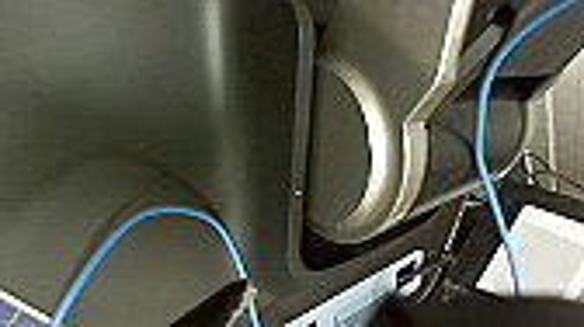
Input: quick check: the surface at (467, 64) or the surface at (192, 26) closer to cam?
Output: the surface at (467, 64)
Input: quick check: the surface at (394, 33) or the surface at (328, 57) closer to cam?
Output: the surface at (394, 33)
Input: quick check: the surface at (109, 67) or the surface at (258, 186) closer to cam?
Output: the surface at (109, 67)
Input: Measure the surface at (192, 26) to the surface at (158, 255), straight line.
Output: about 13.3 cm
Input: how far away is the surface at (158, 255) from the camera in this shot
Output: about 18.4 cm
